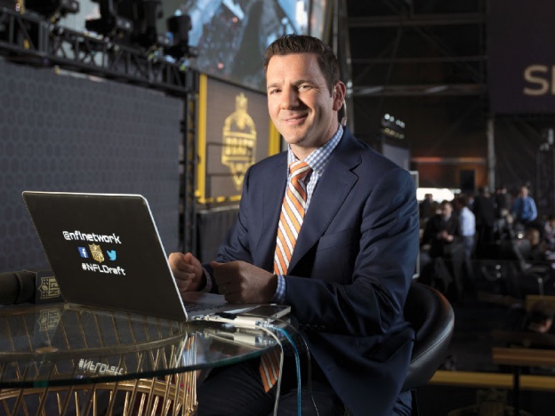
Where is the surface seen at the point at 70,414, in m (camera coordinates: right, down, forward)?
(-0.98, 0.98, 3.48)

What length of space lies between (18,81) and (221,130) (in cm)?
385

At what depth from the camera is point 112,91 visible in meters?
5.81

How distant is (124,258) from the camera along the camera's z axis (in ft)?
4.29

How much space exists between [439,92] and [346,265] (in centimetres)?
1426

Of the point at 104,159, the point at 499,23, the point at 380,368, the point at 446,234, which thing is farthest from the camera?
the point at 499,23

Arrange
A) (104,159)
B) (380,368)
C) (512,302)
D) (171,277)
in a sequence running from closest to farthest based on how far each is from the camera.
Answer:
(171,277), (380,368), (512,302), (104,159)

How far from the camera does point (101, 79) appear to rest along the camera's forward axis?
6172 millimetres

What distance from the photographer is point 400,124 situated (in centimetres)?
1405

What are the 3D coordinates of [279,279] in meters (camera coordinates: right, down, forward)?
(0.00, 0.14, 1.44)

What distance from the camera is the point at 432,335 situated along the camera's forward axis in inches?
67.0

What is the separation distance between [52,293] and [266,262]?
0.50 meters

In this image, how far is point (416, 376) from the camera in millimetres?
1647

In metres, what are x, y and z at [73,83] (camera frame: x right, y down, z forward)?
(-1.45, -0.89, 5.23)

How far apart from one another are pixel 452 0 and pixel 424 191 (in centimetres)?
414

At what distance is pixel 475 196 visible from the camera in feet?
29.5

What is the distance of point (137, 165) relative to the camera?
20.8 feet

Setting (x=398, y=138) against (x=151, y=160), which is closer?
(x=151, y=160)

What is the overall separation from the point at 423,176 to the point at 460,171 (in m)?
0.84

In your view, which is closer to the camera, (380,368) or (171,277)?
(171,277)

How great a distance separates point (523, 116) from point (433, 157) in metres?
2.33

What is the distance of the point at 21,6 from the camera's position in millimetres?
5271

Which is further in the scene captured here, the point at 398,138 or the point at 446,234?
the point at 398,138
